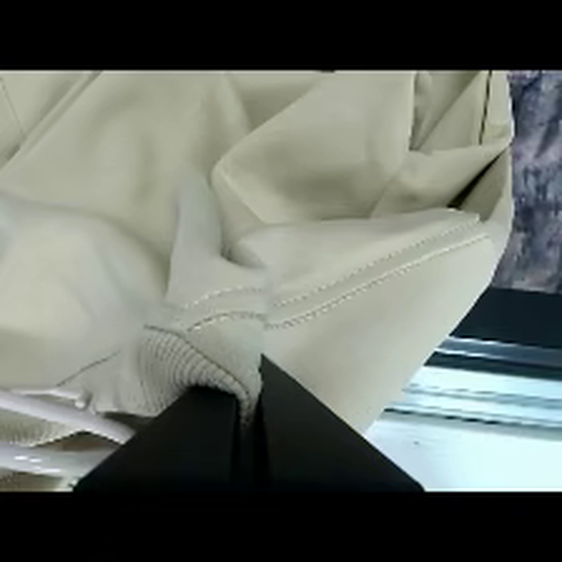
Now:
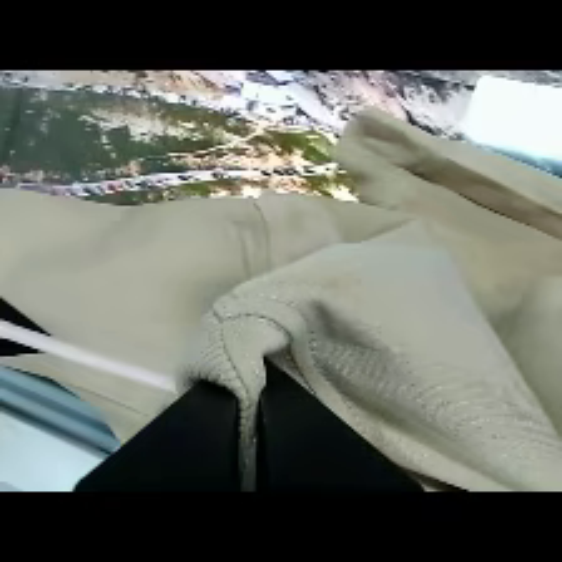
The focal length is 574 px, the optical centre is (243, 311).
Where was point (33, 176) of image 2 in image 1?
out of view
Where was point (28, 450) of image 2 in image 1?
out of view
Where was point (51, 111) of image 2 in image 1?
out of view
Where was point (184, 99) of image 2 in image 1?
out of view
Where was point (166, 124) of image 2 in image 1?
out of view
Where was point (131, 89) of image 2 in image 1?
out of view
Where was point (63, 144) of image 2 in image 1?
out of view
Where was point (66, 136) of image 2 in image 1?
out of view
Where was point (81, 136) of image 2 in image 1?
out of view
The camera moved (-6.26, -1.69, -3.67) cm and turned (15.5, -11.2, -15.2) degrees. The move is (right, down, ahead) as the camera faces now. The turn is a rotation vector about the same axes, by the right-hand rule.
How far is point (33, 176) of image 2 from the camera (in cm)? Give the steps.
In image 1: out of view, so can't triangulate
Depth ≈ 58.3 cm
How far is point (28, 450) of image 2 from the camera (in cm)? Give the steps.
In image 1: out of view, so can't triangulate
Depth ≈ 56.2 cm
